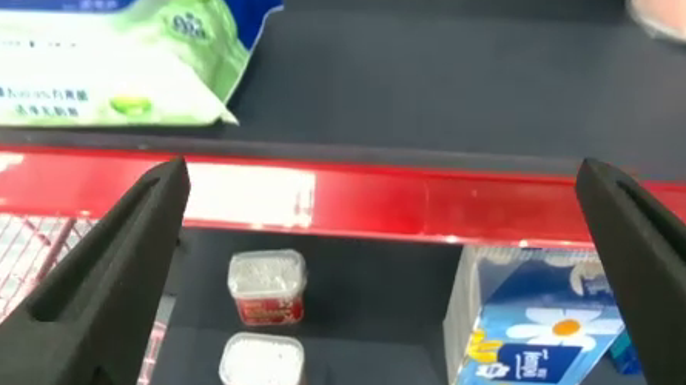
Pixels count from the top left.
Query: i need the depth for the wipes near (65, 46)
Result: 23.4 cm
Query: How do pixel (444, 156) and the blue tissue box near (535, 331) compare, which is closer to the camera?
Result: Pixel (444, 156)
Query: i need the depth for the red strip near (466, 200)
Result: 25.7 cm
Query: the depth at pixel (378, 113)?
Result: 28.2 cm
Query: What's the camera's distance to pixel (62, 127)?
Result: 25.8 cm
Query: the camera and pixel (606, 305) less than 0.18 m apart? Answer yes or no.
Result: No
